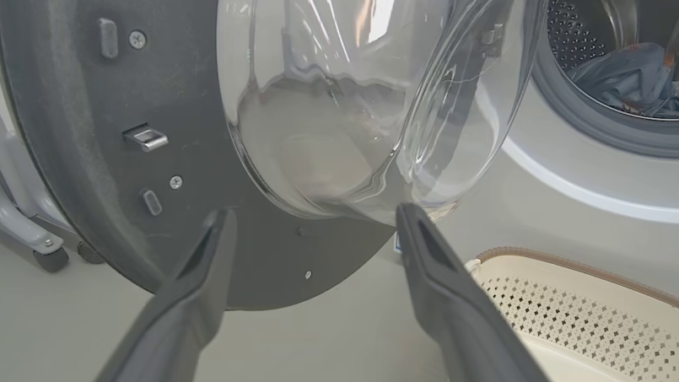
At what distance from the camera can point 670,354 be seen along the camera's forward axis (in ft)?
1.770

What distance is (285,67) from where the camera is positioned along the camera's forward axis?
218mm

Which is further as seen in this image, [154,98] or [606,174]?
[606,174]

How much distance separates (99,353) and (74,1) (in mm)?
493

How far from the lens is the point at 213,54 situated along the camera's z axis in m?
0.198

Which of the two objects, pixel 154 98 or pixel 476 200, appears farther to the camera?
pixel 476 200

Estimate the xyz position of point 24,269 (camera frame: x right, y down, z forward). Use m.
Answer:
(-0.459, 0.116, 0.564)

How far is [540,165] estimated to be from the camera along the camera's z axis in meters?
0.578

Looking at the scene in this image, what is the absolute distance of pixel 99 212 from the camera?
0.610ft

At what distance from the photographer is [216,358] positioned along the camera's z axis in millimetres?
519

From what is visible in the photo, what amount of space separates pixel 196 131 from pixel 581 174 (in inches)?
20.90

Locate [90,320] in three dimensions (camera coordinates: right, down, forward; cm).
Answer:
(-33.0, 17.2, 52.6)

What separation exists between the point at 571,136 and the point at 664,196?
13.4cm

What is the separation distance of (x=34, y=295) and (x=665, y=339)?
2.725ft

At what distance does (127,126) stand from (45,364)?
0.468 metres

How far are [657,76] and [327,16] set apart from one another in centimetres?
53.4

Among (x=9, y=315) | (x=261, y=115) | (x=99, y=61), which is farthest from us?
(x=9, y=315)

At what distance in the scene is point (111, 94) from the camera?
0.166 metres

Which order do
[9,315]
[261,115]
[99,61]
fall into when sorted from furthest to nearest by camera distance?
[9,315], [261,115], [99,61]

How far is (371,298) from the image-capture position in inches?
24.42

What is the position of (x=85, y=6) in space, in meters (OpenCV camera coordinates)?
(-0.098, -0.072, 0.147)

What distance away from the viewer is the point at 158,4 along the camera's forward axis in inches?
6.58

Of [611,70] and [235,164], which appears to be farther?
[611,70]
